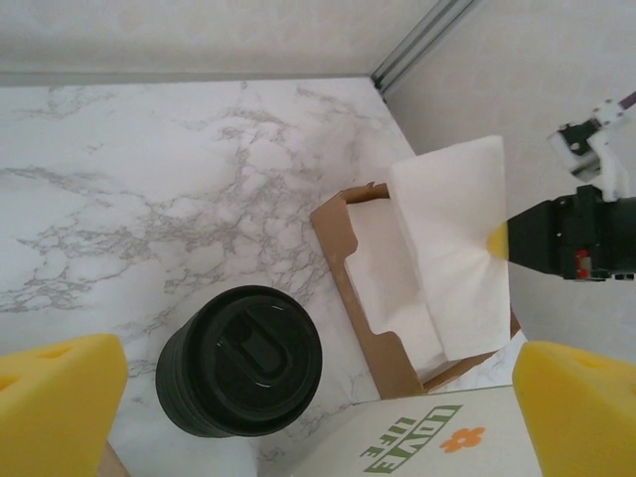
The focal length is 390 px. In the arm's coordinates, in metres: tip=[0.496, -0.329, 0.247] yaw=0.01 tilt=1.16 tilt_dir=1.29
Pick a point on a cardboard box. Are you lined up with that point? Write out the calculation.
Cardboard box: at (394, 375)
Where the gripper would land, going straight down: (131, 430)
Gap right in the image ~ 0.212 m
Gap up in the image ~ 0.058 m
Image right, in the arm's axes = (cos(yaw), sin(yaw)) = (cos(0.01), sin(0.01)) = (1.000, 0.010)
Image up, in the arm's axes = (-sin(yaw), cos(yaw)) = (-0.010, 1.000)
Move = gap right * image right + gap up * image up = 0.212 * (1.000, 0.010) + 0.058 * (-0.010, 1.000) = (0.211, 0.060) m
New position = tip + move = (0.496, -0.329) + (0.211, 0.060) = (0.707, -0.269) m
Distance to move = sqrt(0.211**2 + 0.060**2) = 0.219 m
Lined up (within 0.02 m)? 0.219 >= 0.02, so no
